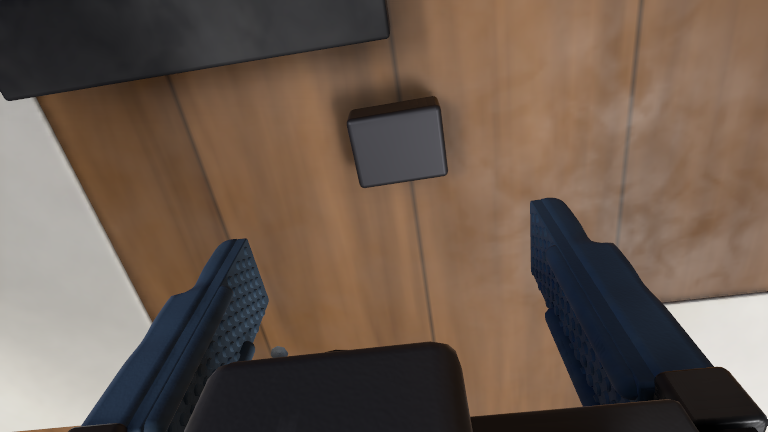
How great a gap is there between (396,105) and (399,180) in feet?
0.14

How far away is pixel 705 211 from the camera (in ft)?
0.96

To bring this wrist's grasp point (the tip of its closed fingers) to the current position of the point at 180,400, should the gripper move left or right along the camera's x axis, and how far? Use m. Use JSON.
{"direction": "left", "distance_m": 0.047}

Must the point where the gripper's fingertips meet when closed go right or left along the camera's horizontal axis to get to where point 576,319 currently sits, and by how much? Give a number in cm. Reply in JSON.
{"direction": "right", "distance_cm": 4.6}

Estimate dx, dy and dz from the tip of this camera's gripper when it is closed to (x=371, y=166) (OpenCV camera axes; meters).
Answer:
(-0.009, -0.041, 0.098)

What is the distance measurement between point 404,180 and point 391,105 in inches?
1.69

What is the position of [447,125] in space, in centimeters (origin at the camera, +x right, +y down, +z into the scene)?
(3.8, -5.4, 26.9)

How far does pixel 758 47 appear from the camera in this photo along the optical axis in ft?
0.80

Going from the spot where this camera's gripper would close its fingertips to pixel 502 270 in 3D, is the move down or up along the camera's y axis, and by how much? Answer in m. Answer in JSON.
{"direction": "down", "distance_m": 0.025}

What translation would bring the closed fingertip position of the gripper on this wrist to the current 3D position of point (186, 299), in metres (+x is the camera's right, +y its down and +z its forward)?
(-0.057, 0.010, -0.031)

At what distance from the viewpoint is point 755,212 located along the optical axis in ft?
0.96

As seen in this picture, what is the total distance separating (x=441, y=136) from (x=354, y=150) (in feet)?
0.16

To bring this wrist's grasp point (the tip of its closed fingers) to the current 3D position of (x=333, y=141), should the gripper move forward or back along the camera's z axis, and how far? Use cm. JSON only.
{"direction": "forward", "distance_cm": 11.7}

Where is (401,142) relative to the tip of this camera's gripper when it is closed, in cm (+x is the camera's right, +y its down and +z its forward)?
(0.7, -5.3, 9.1)

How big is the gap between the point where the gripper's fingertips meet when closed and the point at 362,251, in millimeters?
156

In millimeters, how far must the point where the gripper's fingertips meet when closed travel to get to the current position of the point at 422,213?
142

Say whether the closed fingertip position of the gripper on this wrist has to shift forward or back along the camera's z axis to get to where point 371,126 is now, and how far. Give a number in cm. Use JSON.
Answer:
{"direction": "forward", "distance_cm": 8.7}

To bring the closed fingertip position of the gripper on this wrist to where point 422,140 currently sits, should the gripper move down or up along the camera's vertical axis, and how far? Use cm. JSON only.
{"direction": "up", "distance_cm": 5.4}

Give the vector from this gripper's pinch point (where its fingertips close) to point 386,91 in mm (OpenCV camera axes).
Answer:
(-1, -84, 102)

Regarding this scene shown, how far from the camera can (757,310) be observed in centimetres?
32.4
